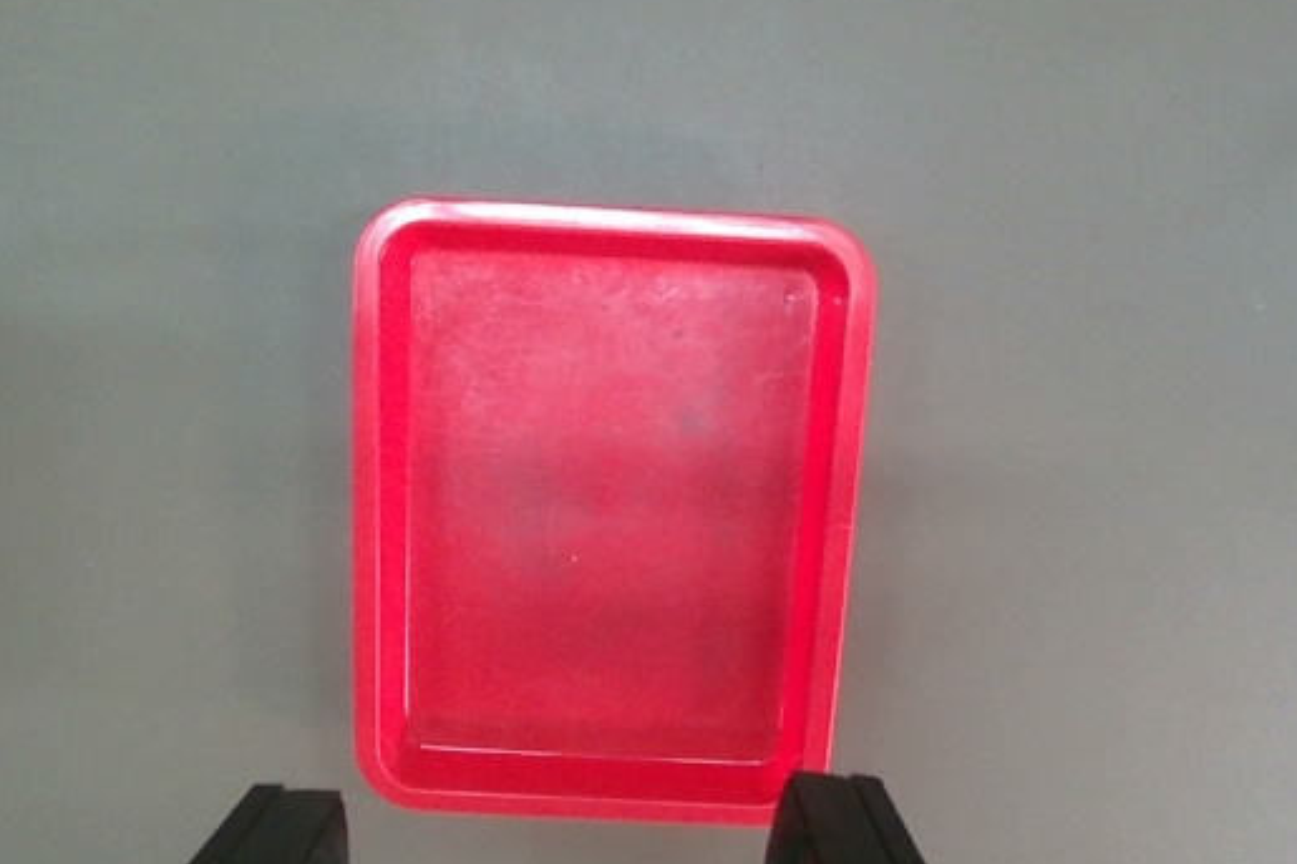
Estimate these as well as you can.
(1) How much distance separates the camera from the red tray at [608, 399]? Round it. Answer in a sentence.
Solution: The depth of the red tray at [608, 399] is 0.53 m.
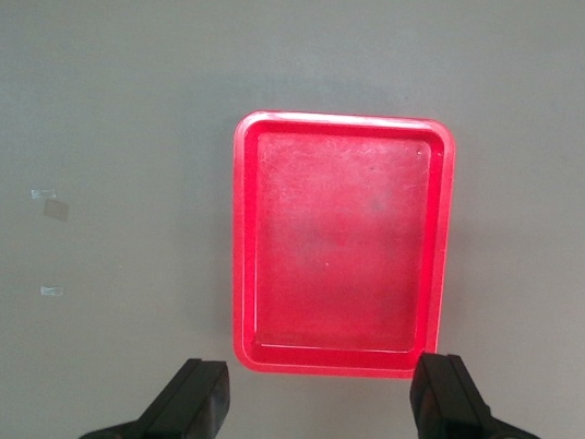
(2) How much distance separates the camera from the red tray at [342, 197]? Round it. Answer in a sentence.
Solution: The depth of the red tray at [342, 197] is 0.54 m.
